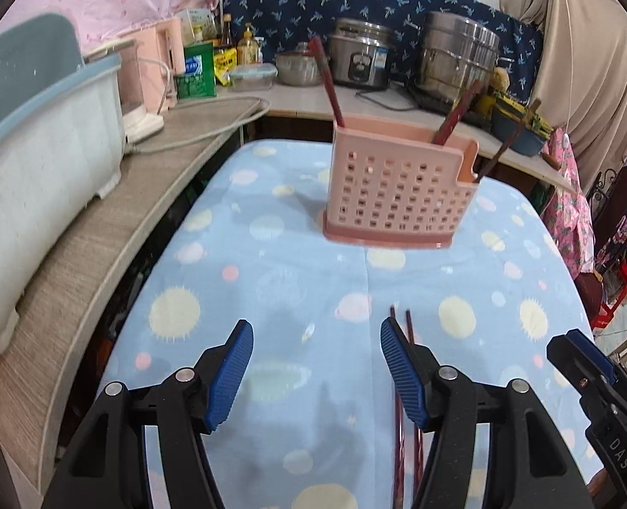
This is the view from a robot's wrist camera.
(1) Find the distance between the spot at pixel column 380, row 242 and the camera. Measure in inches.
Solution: around 13.0 in
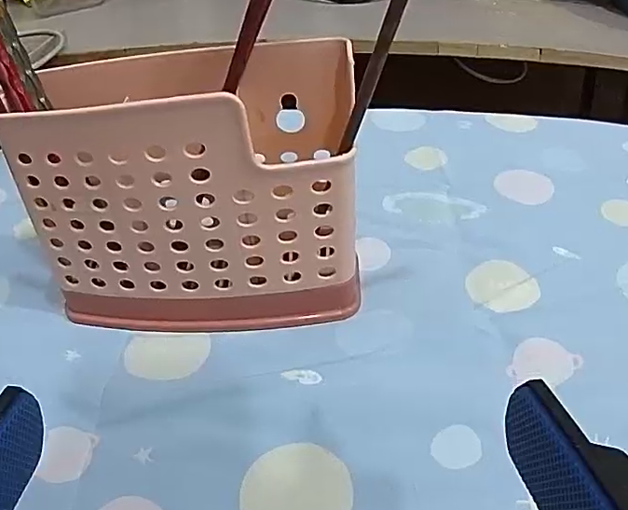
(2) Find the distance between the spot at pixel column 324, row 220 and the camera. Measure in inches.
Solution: around 11.5 in
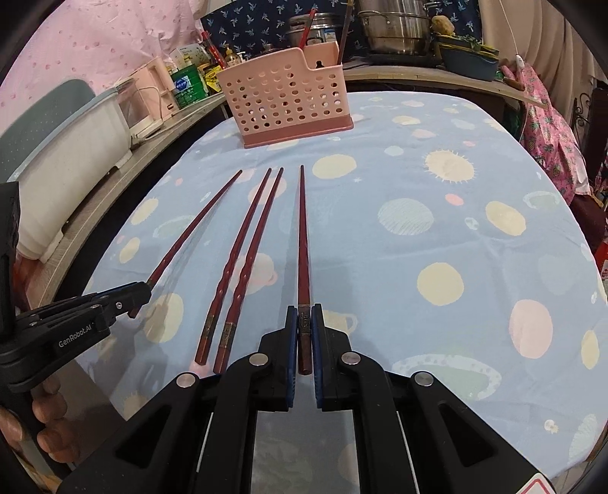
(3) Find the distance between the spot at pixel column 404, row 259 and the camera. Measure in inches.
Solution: around 6.5 in
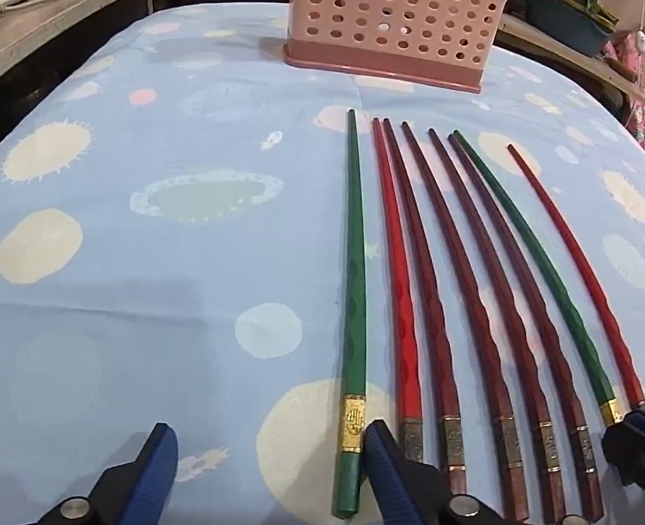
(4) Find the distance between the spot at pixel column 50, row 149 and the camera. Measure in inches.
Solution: around 8.1 in
